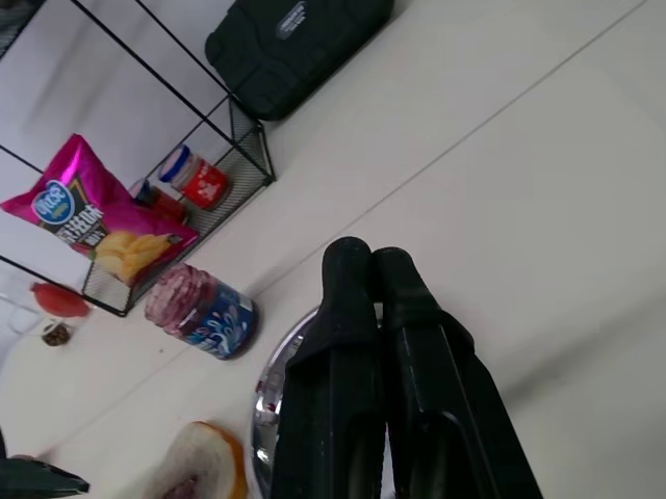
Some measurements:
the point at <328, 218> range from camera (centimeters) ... 37.8
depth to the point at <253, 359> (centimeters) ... 33.4
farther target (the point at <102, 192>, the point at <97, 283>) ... point at <97, 283>
